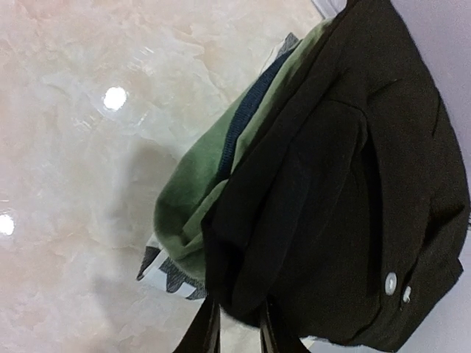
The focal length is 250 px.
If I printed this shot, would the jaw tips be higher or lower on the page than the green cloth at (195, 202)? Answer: Lower.
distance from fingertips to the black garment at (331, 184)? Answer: 6.2 centimeters.
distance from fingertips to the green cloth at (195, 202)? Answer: 5.5 centimeters.
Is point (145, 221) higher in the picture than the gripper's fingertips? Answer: Yes.
